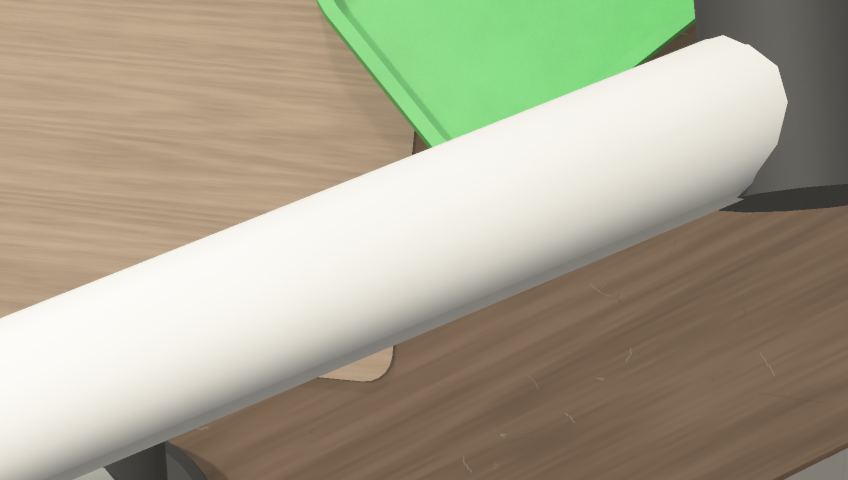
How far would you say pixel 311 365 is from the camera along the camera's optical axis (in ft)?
3.224

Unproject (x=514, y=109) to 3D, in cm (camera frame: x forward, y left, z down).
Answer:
(140.2, -3.5, -5.0)

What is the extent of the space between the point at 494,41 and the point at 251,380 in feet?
1.485

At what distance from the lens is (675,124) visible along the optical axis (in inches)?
40.20

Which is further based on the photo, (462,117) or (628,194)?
(462,117)

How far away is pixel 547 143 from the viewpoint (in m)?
1.010

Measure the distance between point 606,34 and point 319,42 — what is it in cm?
11.1

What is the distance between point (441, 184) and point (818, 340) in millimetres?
431

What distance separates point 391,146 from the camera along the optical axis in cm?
140.4

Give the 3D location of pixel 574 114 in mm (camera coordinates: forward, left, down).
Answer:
(1017, -42, -35)

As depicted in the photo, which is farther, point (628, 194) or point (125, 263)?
point (125, 263)

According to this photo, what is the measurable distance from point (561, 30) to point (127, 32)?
6.64 inches

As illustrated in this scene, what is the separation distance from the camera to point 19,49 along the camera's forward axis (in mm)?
1408

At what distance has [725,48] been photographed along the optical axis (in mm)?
1040

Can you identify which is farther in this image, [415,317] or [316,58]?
[316,58]

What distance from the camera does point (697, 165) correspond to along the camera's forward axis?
3.357ft

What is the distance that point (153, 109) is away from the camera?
1405 mm

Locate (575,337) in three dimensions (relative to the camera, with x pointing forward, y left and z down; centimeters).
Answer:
(139.8, -5.8, 3.8)

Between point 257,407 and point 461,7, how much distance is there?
0.570 ft

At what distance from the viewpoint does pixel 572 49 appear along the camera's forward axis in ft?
4.608
